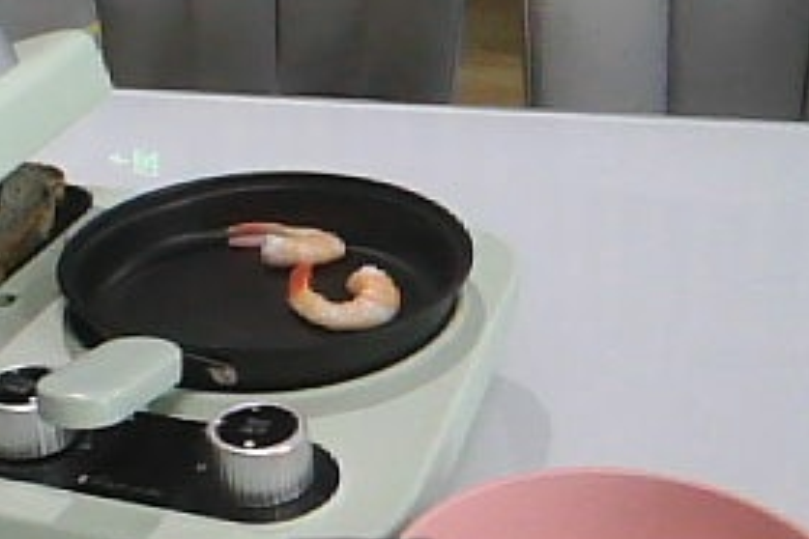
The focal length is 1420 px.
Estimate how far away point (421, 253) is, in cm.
59.0
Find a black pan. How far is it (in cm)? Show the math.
Position in the image: (149, 270)
Edges: (59, 281), (462, 281)
Apparent size = 462 - 59 = 403 px
Actual size ≈ 15.6 cm
Distance from the camera = focal length * actual size / apparent size = 1420 * 15.6 / 403 = 55.0 cm
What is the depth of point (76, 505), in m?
0.445
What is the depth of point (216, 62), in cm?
187.3
